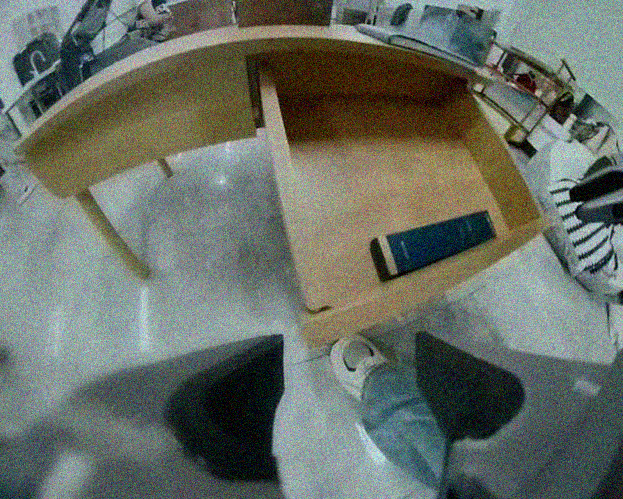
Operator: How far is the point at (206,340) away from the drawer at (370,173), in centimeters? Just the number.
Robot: 48.0
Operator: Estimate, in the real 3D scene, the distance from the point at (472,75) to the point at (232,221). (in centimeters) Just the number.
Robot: 63.5
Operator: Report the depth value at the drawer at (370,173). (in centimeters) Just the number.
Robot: 22.3
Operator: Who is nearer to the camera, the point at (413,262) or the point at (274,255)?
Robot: point at (413,262)
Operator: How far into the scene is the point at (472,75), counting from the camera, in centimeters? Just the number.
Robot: 15.9
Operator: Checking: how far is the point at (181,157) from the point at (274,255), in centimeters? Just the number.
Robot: 63.8
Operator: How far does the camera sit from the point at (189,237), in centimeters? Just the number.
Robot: 54.4
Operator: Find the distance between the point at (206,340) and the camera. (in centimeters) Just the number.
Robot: 41.9
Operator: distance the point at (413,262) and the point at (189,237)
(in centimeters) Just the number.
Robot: 58.8
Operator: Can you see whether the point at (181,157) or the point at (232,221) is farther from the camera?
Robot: point at (181,157)
